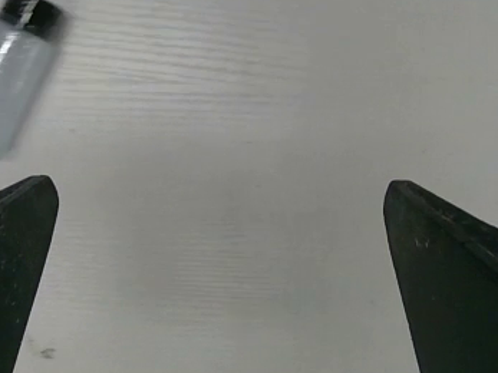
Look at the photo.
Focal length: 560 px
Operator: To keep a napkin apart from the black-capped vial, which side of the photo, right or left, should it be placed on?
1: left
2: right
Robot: 2: right
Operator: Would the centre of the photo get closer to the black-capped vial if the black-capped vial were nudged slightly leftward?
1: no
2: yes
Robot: 1: no
